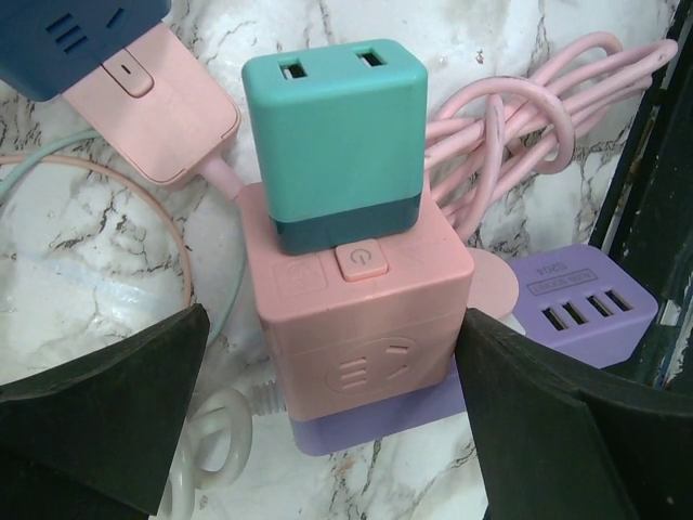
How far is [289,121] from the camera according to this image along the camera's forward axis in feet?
0.293

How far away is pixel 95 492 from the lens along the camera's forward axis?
0.083 metres

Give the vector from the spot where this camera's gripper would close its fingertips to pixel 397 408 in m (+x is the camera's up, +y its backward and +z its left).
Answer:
(-0.034, -0.007, -0.024)

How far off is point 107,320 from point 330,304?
0.395 feet

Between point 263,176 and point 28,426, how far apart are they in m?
0.065

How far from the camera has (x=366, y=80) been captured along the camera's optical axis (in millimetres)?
89

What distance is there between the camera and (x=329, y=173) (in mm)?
100

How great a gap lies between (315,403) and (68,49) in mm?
134

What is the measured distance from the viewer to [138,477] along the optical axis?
100 mm

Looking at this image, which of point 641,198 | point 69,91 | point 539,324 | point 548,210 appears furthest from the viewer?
point 641,198

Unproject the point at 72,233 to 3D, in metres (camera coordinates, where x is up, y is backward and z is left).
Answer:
(0.013, -0.171, 0.113)

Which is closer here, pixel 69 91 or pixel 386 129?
pixel 386 129

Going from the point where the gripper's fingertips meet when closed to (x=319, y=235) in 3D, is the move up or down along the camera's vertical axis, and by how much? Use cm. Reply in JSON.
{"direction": "up", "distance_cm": 2.6}

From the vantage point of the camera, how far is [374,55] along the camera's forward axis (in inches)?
3.86

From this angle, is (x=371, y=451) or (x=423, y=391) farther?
(x=371, y=451)

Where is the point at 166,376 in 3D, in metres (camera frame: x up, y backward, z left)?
(-0.031, -0.116, 0.050)

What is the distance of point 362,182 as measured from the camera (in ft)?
0.341

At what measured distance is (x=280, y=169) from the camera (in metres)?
0.096

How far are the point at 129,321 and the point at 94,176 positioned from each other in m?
0.062

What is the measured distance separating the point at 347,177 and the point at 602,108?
19.0 cm

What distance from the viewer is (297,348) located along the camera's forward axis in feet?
0.369

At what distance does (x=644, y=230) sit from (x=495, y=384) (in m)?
0.216

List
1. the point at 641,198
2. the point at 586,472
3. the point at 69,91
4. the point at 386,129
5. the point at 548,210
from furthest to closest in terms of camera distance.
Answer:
the point at 641,198 > the point at 548,210 > the point at 69,91 > the point at 386,129 > the point at 586,472

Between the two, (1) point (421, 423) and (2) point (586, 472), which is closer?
(2) point (586, 472)

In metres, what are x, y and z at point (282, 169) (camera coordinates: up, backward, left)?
(0.022, -0.096, 0.015)

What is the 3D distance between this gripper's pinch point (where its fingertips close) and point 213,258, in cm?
6.9

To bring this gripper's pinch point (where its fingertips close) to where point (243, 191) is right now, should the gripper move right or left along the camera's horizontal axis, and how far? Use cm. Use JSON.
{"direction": "left", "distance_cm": 2.7}
